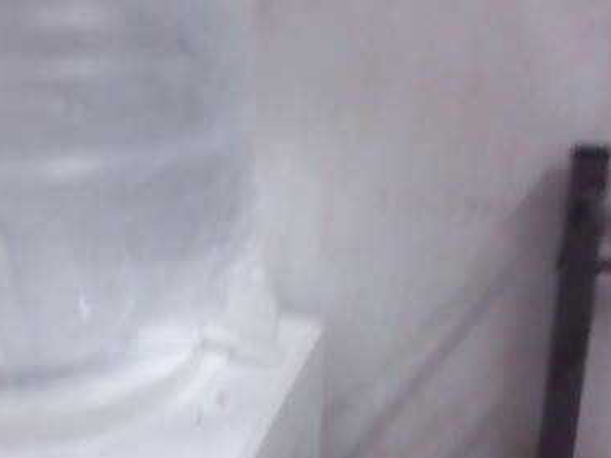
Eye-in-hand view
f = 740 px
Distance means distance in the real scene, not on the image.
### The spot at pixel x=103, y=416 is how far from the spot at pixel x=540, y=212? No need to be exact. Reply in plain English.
My estimate is 288mm.

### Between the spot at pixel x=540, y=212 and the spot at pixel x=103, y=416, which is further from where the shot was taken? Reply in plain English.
The more distant is the spot at pixel x=540, y=212.

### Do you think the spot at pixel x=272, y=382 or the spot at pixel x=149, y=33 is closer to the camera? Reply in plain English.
The spot at pixel x=149, y=33 is in front.

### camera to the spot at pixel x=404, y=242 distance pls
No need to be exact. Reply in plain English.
Somewhere near 497mm.

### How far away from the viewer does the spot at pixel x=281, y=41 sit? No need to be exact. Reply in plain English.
Maybe 480mm.

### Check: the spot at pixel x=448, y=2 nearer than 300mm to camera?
no

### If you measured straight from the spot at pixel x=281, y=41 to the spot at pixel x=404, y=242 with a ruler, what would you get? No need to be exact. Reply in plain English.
roughly 154mm

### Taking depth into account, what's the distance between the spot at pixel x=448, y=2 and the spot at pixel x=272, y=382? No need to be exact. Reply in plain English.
About 246mm apart.

